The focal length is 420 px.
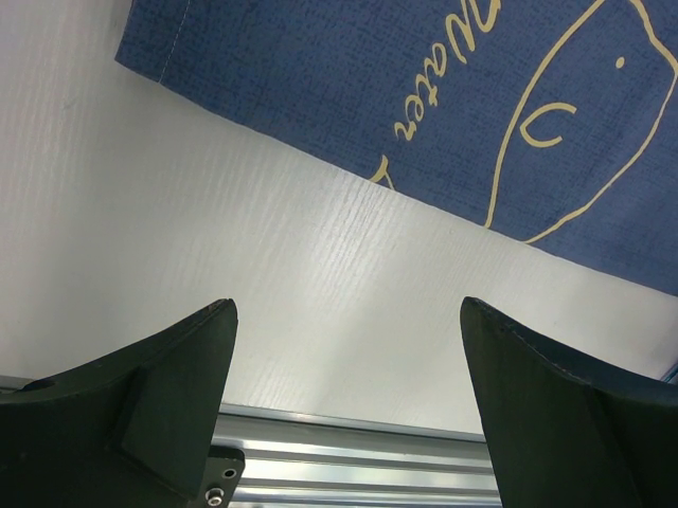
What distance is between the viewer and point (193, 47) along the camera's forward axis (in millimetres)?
186

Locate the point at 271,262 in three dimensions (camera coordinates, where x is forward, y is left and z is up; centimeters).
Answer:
(25.0, 4.4, -0.5)

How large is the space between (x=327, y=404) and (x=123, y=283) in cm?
16.9

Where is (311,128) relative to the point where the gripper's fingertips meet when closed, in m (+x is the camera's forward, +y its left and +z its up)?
(0.066, 0.018, 0.085)

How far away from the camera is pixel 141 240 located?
223 mm

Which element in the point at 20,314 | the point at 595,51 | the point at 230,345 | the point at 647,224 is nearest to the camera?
the point at 230,345

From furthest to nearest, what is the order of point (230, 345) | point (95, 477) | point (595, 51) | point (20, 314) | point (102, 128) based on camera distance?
point (595, 51), point (20, 314), point (102, 128), point (230, 345), point (95, 477)

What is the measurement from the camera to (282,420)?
30.8 centimetres

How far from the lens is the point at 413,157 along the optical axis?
241 millimetres

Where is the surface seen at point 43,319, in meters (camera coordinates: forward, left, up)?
(0.227, 0.167, -0.036)

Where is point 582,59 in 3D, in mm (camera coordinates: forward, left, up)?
(244, -142, 117)

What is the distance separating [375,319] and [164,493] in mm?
207

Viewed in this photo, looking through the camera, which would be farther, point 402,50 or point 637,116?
point 637,116

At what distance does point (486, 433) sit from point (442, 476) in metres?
0.317

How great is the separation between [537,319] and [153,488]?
318 millimetres

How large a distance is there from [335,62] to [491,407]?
0.175 m

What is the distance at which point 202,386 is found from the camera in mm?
115

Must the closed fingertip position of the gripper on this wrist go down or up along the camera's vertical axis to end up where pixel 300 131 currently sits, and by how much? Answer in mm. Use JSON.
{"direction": "up", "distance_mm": 83}

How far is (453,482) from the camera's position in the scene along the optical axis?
15.70 inches

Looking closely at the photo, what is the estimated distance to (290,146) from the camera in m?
0.223

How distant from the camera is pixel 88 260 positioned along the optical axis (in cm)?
22.0

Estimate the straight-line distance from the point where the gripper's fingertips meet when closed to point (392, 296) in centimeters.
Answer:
14.0

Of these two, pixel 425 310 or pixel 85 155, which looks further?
pixel 425 310

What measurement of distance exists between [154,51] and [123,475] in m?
0.171

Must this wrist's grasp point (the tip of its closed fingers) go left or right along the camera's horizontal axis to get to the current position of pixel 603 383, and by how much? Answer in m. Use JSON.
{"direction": "right", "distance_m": 0.045}

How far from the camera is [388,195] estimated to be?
0.253 meters
